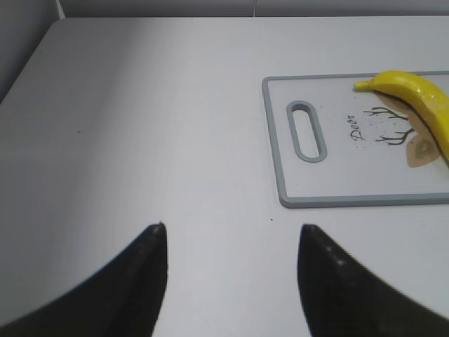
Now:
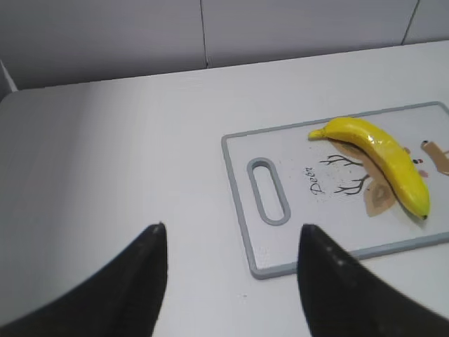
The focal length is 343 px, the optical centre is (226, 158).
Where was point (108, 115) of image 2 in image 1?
[152, 47]
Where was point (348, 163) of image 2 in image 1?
[393, 116]
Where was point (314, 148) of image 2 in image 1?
[359, 99]
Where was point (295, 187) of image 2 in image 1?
[334, 131]
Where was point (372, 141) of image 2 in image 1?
[422, 95]
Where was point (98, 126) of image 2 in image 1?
[142, 55]
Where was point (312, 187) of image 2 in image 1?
[352, 133]
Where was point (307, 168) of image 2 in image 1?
[349, 116]
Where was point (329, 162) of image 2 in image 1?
[373, 113]
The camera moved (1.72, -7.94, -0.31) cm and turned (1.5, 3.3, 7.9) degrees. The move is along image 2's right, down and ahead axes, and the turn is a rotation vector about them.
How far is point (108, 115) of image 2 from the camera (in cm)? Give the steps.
Match in image 1: (152, 47)
Lens distortion: small
Corrected for the turn = (152, 47) rotated by (-1.5, -3.3, -7.9) degrees = (118, 68)
Disparity in y = 68 − 115 = -47 px
Pixels from centre = 68 − 158 = -90 px
Depth = (focal length × move down − pixels from centre × move ahead) / disparity = (343 × (-7.94) − (-90) × (-0.31)) / (-47) = (-2723.42 − 27.9) / (-47) = -2751.32 / (-47) = 58.5 cm
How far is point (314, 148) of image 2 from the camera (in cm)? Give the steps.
Match in image 1: (359, 99)
Lens distortion: small
Corrected for the turn = (359, 99) rotated by (-1.5, -3.3, -7.9) degrees = (328, 93)
Disparity in y = 93 − 148 = -55 px
Pixels from centre = 93 − 158 = -65 px
Depth = (focal length × move down − pixels from centre × move ahead) / disparity = (343 × (-7.94) − (-65) × (-0.31)) / (-55) = (-2723.42 − 20.15) / (-55) = -2743.57 / (-55) = 49.9 cm
